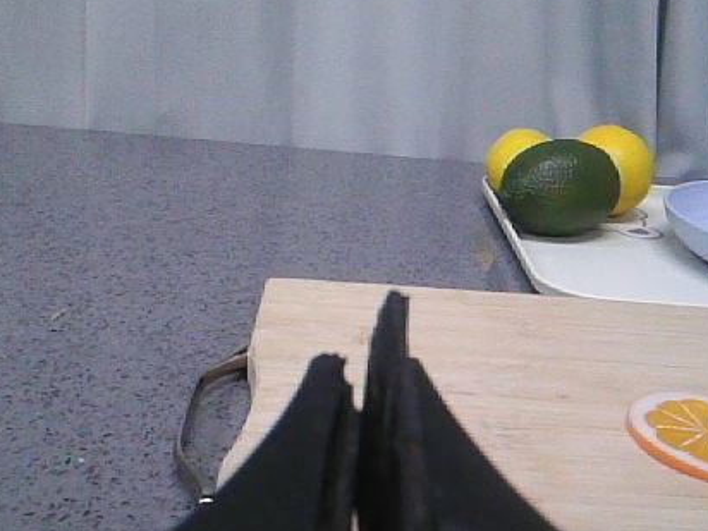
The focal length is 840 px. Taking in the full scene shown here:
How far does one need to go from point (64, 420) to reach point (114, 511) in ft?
0.199

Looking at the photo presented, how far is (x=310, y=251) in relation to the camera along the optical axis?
20.11 inches

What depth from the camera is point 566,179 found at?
1.772 ft

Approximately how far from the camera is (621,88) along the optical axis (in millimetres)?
751

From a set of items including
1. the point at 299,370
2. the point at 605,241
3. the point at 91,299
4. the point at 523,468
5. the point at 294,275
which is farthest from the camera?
the point at 605,241

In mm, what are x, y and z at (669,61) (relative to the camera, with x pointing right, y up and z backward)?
(284, 184, -748)

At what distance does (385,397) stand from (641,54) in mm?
702

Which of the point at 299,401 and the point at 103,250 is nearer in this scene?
the point at 299,401

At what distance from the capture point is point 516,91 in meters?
0.761

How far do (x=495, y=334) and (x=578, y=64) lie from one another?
17.81 inches

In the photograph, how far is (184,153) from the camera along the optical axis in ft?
2.376

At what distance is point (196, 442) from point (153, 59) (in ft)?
1.676

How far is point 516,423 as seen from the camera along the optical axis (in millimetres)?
308

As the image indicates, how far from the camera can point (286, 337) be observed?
0.359 m

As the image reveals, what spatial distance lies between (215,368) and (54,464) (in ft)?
0.255

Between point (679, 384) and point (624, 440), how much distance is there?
61mm

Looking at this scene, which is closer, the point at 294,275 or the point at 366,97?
the point at 294,275

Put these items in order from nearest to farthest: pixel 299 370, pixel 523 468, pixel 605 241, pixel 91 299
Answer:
pixel 523 468 → pixel 299 370 → pixel 91 299 → pixel 605 241

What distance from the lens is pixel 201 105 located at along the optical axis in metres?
0.757

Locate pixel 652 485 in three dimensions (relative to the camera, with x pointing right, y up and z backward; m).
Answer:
(0.097, -0.072, -0.278)

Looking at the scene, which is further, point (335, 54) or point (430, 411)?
point (335, 54)

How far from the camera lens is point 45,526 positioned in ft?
0.851

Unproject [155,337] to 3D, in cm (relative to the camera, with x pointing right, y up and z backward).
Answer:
(-8.9, -3.2, -38.5)
